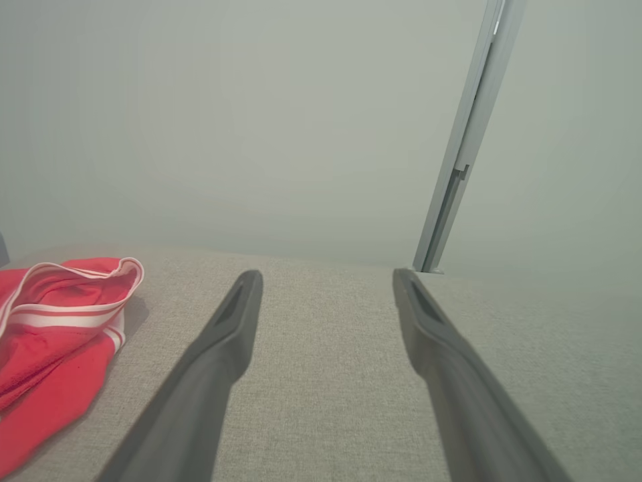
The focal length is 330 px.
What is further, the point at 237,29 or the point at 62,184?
the point at 62,184

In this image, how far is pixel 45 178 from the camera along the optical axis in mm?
666

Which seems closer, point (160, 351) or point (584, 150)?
point (160, 351)

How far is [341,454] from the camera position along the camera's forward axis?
20.9cm

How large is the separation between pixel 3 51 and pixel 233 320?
0.807 m

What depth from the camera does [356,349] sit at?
0.300 m

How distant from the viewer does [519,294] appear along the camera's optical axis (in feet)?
1.540

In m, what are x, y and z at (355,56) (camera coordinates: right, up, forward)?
(0.064, 0.342, 0.619)

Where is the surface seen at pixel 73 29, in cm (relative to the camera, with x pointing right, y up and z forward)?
(-42.4, 36.4, 57.0)

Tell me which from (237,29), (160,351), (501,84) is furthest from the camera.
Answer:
(501,84)

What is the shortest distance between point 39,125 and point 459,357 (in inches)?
32.60

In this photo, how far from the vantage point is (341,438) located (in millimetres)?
219

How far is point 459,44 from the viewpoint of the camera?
0.621 meters

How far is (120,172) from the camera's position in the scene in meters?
0.672

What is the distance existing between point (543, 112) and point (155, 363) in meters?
0.811

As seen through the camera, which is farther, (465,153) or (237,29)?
(465,153)

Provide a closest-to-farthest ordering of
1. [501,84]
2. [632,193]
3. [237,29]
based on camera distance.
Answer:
1. [237,29]
2. [501,84]
3. [632,193]

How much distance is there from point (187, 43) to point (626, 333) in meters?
0.813

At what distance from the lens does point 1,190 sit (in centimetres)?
67.0

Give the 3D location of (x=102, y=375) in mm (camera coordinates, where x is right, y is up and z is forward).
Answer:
(-156, -96, 232)

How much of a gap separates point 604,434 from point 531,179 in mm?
618

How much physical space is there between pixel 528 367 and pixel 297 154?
0.542m

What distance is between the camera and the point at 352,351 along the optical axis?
11.71 inches
